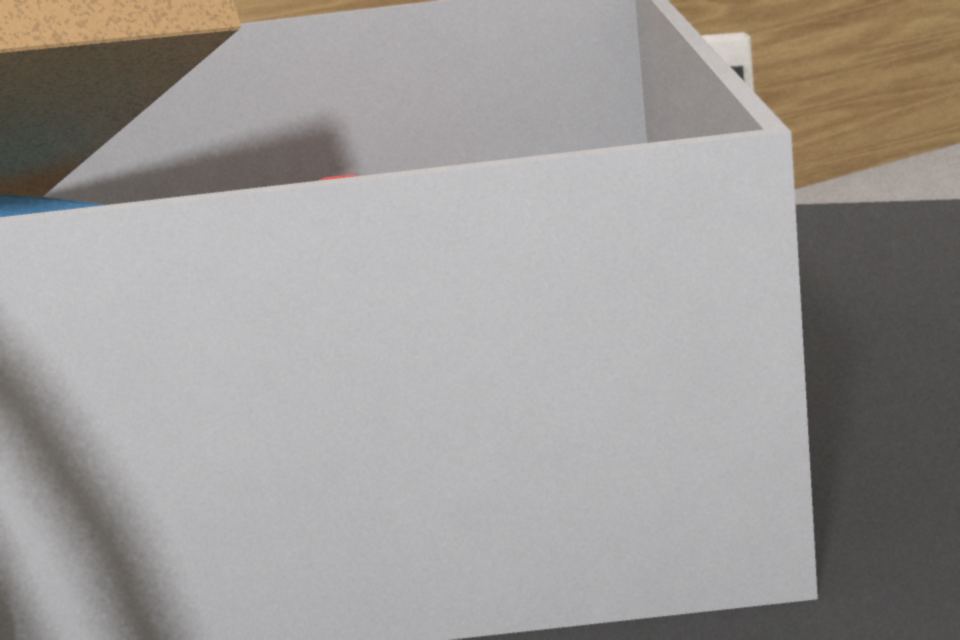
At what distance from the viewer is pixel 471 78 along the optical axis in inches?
26.79

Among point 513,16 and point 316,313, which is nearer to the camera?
point 316,313

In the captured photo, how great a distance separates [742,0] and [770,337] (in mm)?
3886

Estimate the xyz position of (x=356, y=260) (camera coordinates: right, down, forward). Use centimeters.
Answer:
(-2.9, -1.4, 39.7)

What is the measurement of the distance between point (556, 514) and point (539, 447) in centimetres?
1.8

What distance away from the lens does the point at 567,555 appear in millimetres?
422

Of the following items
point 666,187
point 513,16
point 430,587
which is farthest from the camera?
point 513,16

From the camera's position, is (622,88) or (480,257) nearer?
(480,257)

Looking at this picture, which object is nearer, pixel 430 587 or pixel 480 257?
pixel 480 257

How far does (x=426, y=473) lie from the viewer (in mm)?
414

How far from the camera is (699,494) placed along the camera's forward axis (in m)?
0.417

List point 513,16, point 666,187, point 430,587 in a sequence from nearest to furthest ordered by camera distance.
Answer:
point 666,187 → point 430,587 → point 513,16

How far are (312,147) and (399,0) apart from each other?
3.070 meters

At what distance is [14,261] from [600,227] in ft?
0.448

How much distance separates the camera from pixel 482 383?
40.7 cm

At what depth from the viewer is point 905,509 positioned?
0.470 m

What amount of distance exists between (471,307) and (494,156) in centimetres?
29.6

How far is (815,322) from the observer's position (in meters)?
0.624

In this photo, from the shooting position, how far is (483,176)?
15.41 inches

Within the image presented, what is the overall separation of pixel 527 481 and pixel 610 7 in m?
0.307

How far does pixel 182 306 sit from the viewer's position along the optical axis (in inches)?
15.74

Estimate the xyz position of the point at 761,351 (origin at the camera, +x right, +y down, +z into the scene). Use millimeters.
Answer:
(67, 8, 406)

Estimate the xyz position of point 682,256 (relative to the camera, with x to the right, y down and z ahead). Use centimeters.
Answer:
(4.7, -1.5, 39.8)
